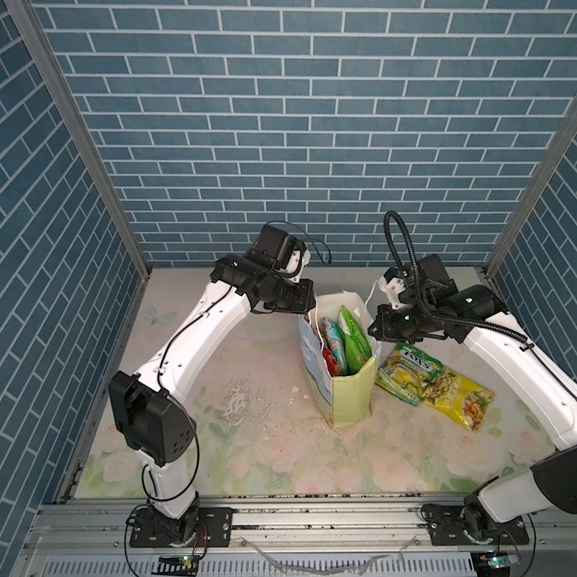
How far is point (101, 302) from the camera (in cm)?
101.4
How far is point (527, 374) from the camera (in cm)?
46.6
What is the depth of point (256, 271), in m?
0.548
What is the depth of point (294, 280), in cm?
71.4
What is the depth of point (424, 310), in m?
0.560
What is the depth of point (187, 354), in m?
0.485
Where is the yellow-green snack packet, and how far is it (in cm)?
(448, 391), 91.3 cm
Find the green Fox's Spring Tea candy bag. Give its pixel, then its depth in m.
(405, 376), 0.940 m
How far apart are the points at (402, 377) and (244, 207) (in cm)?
66.0
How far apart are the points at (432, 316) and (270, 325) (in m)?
0.603
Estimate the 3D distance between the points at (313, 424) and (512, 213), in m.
0.862
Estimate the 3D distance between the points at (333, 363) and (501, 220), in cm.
75.6
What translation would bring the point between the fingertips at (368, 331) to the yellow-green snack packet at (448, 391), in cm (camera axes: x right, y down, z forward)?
22.5, 16.4, 13.7
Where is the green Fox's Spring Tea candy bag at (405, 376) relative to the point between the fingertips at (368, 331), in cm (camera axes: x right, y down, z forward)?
12.3, 13.1, 16.3
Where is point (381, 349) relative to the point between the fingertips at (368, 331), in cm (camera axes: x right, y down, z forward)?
1.6, 3.2, -4.8
